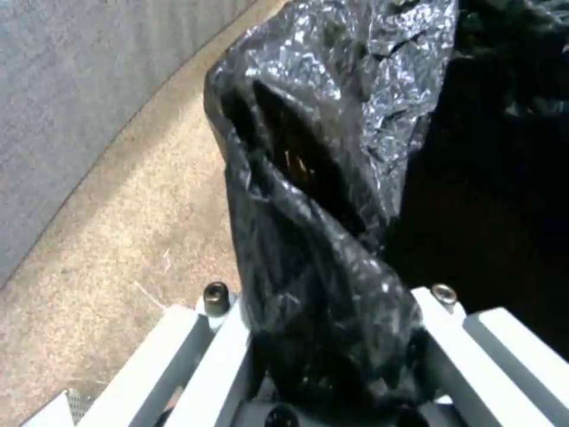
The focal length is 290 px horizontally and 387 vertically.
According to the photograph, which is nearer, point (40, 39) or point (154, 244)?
point (40, 39)

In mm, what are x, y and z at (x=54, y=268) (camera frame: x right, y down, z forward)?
(-252, 45, 315)

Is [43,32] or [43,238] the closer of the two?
[43,32]

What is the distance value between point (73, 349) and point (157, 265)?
0.325ft

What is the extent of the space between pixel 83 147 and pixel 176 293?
0.168 m

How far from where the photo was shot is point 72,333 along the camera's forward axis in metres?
0.297

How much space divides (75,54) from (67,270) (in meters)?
0.173

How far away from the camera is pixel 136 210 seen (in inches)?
14.29

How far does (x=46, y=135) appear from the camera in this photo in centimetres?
29.3

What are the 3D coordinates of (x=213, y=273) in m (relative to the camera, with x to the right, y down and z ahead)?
(-0.084, 0.053, 0.343)

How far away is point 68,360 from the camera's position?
0.941 feet

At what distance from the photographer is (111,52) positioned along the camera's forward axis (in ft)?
1.100

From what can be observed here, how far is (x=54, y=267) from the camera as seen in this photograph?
0.315 m

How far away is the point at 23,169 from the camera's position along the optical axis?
0.281 meters

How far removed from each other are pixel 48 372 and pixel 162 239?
145 mm

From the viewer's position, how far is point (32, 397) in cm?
26.9

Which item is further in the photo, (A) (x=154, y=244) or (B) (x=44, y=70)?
(A) (x=154, y=244)

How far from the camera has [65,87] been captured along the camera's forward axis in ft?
0.973

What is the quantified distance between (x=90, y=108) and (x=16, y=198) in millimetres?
102

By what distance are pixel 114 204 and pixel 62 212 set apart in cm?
5.5

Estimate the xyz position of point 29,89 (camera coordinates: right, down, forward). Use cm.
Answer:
(-23.6, -8.6, 26.6)
